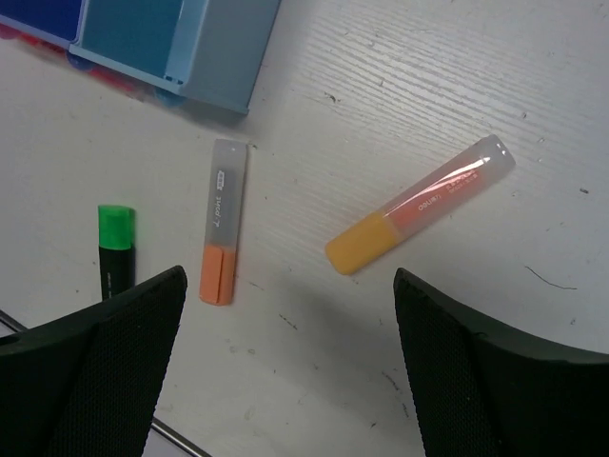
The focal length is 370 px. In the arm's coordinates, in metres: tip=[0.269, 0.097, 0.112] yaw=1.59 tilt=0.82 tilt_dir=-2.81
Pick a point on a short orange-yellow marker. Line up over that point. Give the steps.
Short orange-yellow marker: at (420, 205)
Where the gripper would land: (338, 245)
Error right in the picture ~ 0.048 m
Error up in the picture ~ 0.026 m
Picture right, in the arm's axes = (cos(yaw), sin(yaw)) = (cos(1.59), sin(1.59)) = (-0.019, 1.000)
Picture up, in the arm's axes = (-sin(yaw), cos(yaw)) = (-1.000, -0.019)
Move = error right * picture right + error up * picture up = 0.048 * (-0.019, 1.000) + 0.026 * (-1.000, -0.019) = (-0.027, 0.048) m
Goal = tip + move = (0.269, 0.097) + (-0.027, 0.048) = (0.242, 0.145) m
Distance to move = sqrt((-0.027)**2 + 0.048**2) = 0.055 m
Lined up already (within 0.02 m)? 0.055 >= 0.02, so no
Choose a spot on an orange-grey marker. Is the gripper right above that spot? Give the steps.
Orange-grey marker: at (224, 220)
Where the gripper would land: (338, 245)
Error right in the picture ~ -0.081 m
Error up in the picture ~ 0.013 m
Picture right, in the arm's axes = (cos(yaw), sin(yaw)) = (cos(1.59), sin(1.59)) = (-0.019, 1.000)
Picture up, in the arm's axes = (-sin(yaw), cos(yaw)) = (-1.000, -0.019)
Move = error right * picture right + error up * picture up = -0.081 * (-0.019, 1.000) + 0.013 * (-1.000, -0.019) = (-0.011, -0.081) m
Goal = tip + move = (0.269, 0.097) + (-0.011, -0.081) = (0.258, 0.016) m
Distance to move = sqrt((-0.011)**2 + (-0.081)**2) = 0.082 m
Lined up (within 0.02 m)? 0.082 >= 0.02, so no
